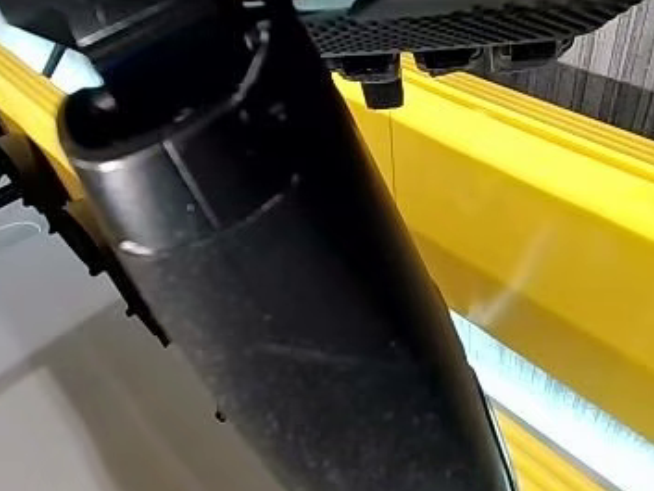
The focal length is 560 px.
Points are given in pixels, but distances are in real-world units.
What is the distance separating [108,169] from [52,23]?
0.58 inches

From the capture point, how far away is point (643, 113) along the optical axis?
74.4 cm

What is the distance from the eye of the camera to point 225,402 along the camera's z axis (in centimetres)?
7.5

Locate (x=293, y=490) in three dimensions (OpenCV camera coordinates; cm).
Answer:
(-0.5, 3.5, 8.4)

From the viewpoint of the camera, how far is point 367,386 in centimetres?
7.2

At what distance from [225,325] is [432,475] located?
0.039 m

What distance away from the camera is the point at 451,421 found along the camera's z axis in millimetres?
80

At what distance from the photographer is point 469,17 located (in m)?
0.069

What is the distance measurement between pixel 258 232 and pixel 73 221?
100.5cm

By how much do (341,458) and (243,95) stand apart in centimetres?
5.0

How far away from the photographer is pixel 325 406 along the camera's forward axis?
73 millimetres

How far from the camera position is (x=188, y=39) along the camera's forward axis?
54 millimetres

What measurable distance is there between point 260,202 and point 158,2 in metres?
0.021

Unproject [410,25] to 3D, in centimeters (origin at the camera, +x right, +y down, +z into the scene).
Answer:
(1.2, -3.1, 7.7)

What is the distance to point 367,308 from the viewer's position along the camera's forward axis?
6.8 centimetres

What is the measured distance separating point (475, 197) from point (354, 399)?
30.36 inches

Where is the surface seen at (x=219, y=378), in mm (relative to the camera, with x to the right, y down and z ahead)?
(-13, 16, 72)

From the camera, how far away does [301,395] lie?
0.072 meters
